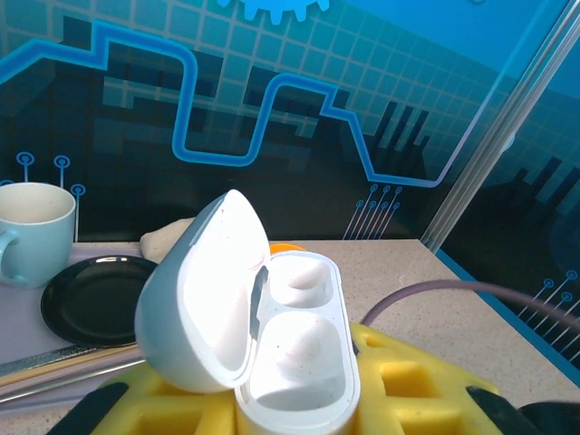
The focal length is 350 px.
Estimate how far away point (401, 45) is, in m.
0.557
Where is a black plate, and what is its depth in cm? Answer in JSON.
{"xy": [89, 301], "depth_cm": 40.7}
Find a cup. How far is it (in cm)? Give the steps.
Position in the image: (37, 210)
Edge pixels: (38, 183), (38, 286)
Span in the image = 286 - 183 = 103 px
Physical span ≈ 12.0 cm
Depth = focal length · physical span / span in the image = 350 · 12.0 / 103 = 40.8 cm
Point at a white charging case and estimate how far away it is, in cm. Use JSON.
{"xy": [242, 319], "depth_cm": 7.0}
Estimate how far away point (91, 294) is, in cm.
41.4
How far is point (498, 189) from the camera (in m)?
0.778
